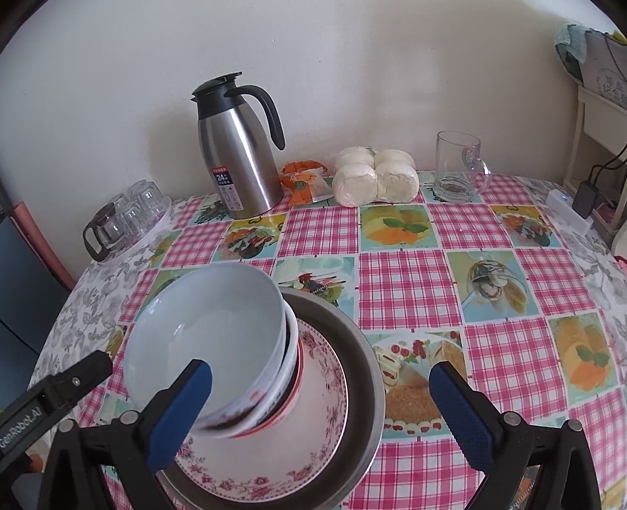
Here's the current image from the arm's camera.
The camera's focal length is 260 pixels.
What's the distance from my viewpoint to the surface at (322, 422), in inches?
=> Close to 7.3 inches.
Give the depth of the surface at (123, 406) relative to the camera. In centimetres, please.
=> I'd estimate 24.7 centimetres.
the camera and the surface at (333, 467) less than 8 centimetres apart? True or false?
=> False.
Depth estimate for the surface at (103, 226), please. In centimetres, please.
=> The camera is 51.3 centimetres from the surface at (103, 226).
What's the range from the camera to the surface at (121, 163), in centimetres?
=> The surface at (121, 163) sits about 61.1 centimetres away.
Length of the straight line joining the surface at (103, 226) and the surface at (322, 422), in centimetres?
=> Around 67.6 centimetres.
